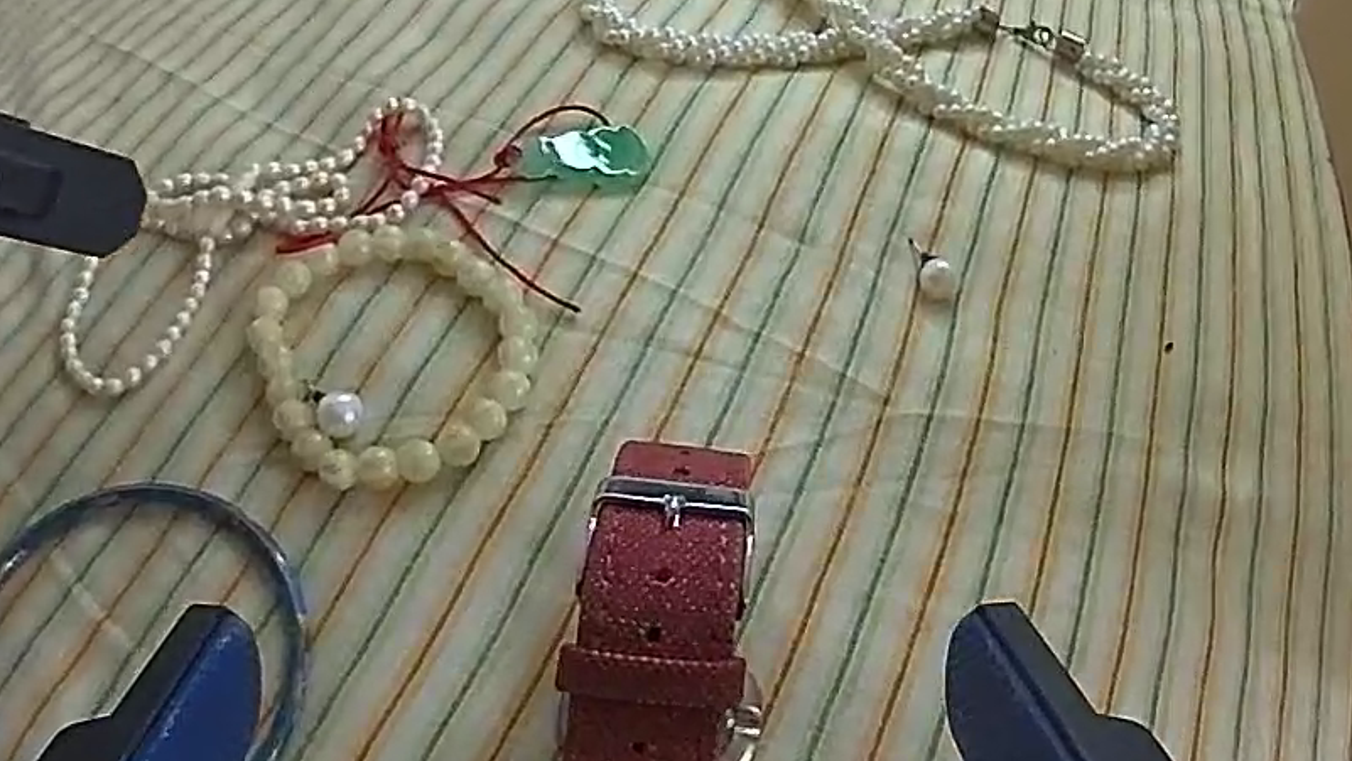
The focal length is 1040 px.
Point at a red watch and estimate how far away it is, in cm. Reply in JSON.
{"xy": [667, 719], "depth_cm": 11.1}
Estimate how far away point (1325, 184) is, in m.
0.237
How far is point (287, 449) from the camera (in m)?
0.189
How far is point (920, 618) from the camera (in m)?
0.167
